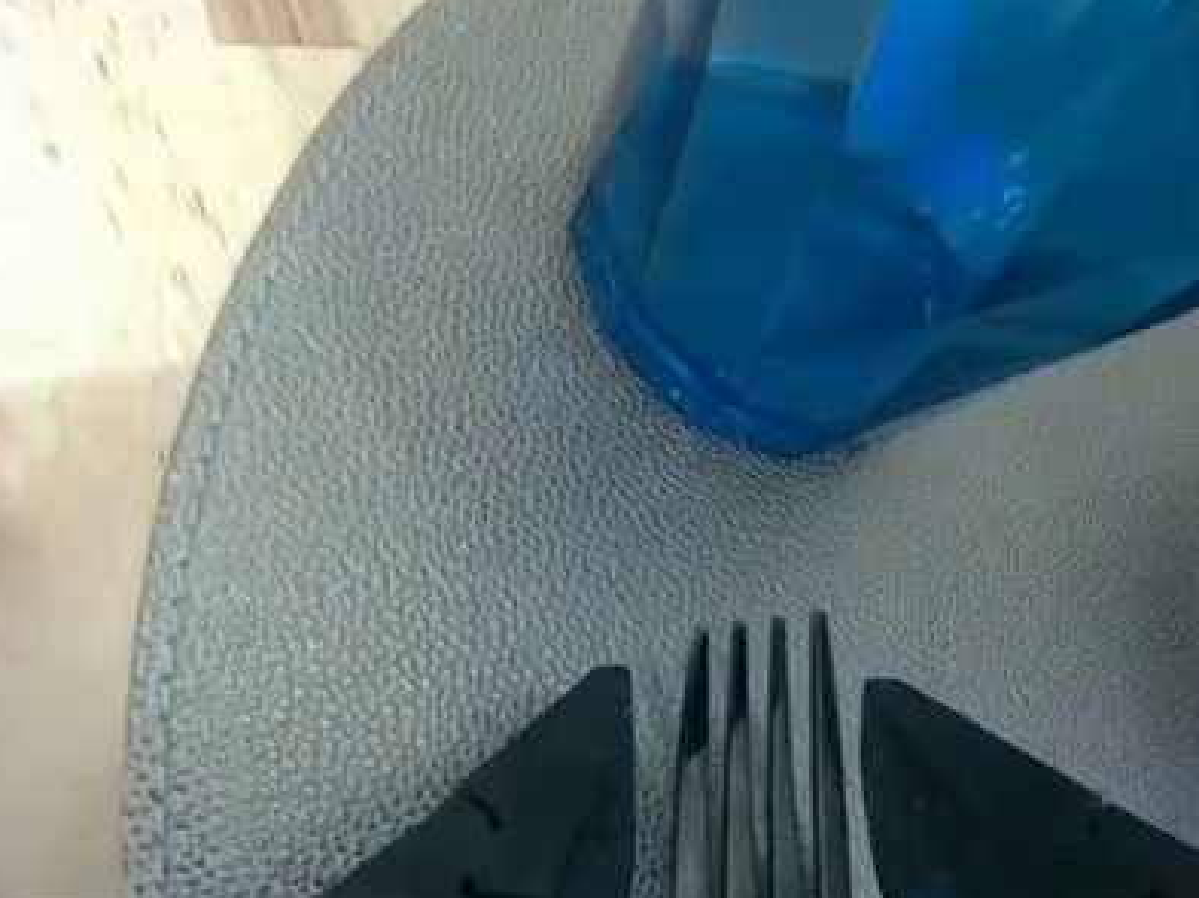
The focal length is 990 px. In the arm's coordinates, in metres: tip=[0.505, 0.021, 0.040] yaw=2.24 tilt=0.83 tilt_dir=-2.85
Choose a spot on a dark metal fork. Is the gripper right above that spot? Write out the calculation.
Dark metal fork: at (786, 853)
Where the gripper would land: (698, 747)
Gap right in the picture: about 0.013 m
Gap up in the picture: about -0.013 m
Picture right, in the arm's axes = (cos(yaw), sin(yaw)) = (cos(2.24), sin(2.24)) = (-0.620, 0.784)
Picture up, in the arm's axes = (-sin(yaw), cos(yaw)) = (-0.784, -0.620)
Move = gap right * picture right + gap up * picture up = 0.013 * (-0.620, 0.784) + (-0.013) * (-0.784, -0.620) = (0.002, 0.018) m
Target = tip + move = (0.505, 0.021) + (0.002, 0.018) = (0.507, 0.039) m
Length of the move = sqrt(0.002^2 + 0.018^2) = 0.018 m
Lined up (within 0.02 m)? 0.018 < 0.02, so yes
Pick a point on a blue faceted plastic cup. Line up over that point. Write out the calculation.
Blue faceted plastic cup: at (1027, 171)
Where the gripper would land: (698, 747)
Gap right in the picture: about 0.007 m
Gap up in the picture: about 0.041 m
Picture right, in the arm's axes = (cos(yaw), sin(yaw)) = (cos(2.24), sin(2.24)) = (-0.620, 0.784)
Picture up, in the arm's axes = (-sin(yaw), cos(yaw)) = (-0.784, -0.620)
Move = gap right * picture right + gap up * picture up = 0.007 * (-0.620, 0.784) + 0.041 * (-0.784, -0.620) = (-0.036, -0.020) m
Target = tip + move = (0.505, 0.021) + (-0.036, -0.020) = (0.469, 0.001) m
Length of the move = sqrt((-0.036)^2 + (-0.020)^2) = 0.041 m
Lined up to begin with (within 0.02 m)? 0.041 >= 0.02, so no
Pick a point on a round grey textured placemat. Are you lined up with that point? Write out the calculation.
Round grey textured placemat: at (391, 625)
Where the gripper would land: (698, 747)
Gap right in the picture: about -0.038 m
Gap up in the picture: about 0.011 m
Picture right, in the arm's axes = (cos(yaw), sin(yaw)) = (cos(2.24), sin(2.24)) = (-0.620, 0.784)
Picture up, in the arm's axes = (-sin(yaw), cos(yaw)) = (-0.784, -0.620)
Move = gap right * picture right + gap up * picture up = -0.038 * (-0.620, 0.784) + 0.011 * (-0.784, -0.620) = (0.015, -0.037) m
Target = tip + move = (0.505, 0.021) + (0.015, -0.037) = (0.520, -0.016) m
Length of the move = sqrt(0.015^2 + (-0.037)^2) = 0.040 m
Lined up (within 0.02 m)? 0.040 >= 0.02, so no
